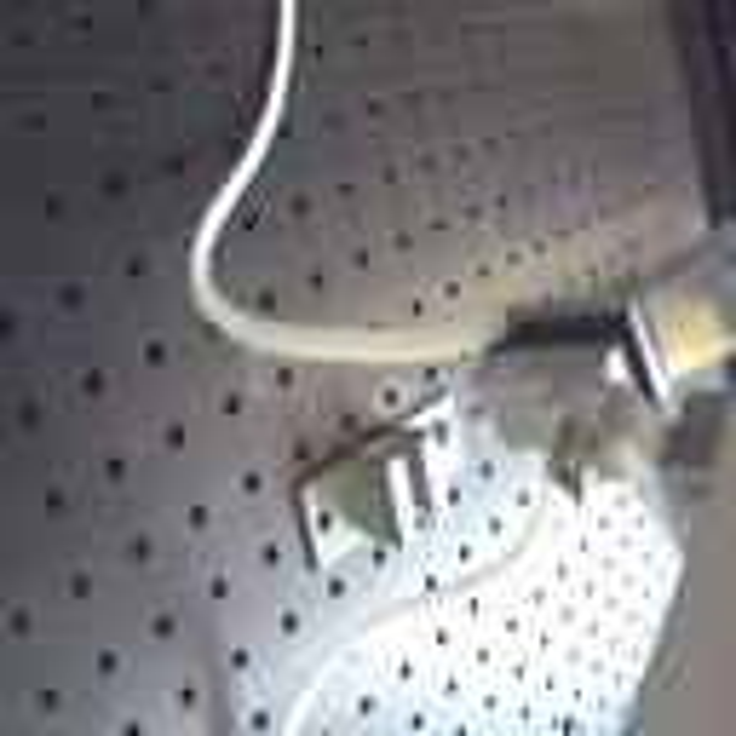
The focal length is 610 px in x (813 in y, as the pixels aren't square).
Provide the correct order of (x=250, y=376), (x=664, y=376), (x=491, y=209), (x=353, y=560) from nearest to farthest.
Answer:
(x=664, y=376)
(x=250, y=376)
(x=353, y=560)
(x=491, y=209)

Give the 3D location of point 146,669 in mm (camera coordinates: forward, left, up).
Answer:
(208, 86, -85)

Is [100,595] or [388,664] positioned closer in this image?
[100,595]

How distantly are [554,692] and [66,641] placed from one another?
29.2 cm

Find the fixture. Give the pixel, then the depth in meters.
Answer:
(382, 491), 0.246 meters

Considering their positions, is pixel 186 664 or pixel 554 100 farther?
pixel 554 100

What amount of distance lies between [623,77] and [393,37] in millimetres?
215

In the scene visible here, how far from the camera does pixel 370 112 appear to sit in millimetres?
270

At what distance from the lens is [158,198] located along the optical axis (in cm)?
21.1

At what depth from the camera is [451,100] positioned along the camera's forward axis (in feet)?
0.971

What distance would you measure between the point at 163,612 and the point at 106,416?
60 millimetres

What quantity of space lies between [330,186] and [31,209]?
4.87 inches

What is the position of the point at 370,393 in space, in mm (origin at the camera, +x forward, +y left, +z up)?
(268, 1, -7)

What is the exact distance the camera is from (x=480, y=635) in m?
0.311

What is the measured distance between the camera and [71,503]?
193mm

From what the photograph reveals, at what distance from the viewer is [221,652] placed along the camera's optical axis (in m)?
0.226

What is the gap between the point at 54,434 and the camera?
19.0 cm

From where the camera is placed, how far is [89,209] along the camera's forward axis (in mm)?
195
